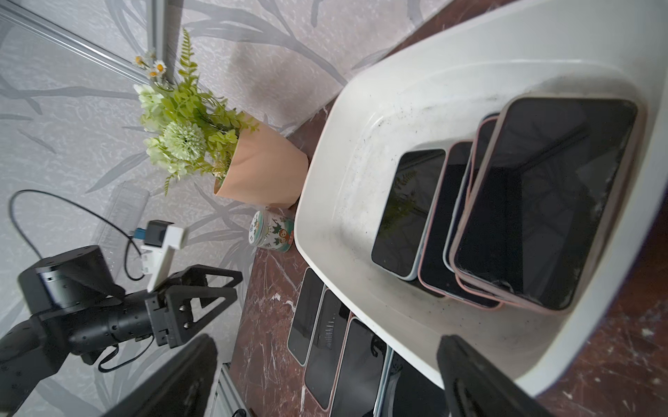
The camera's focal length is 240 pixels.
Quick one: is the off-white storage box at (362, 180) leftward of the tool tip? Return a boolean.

False

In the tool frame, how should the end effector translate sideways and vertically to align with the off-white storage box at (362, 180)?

Right 60 mm / down 52 mm.

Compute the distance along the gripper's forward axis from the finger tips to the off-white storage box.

326 mm.

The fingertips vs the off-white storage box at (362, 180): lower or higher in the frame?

Lower.

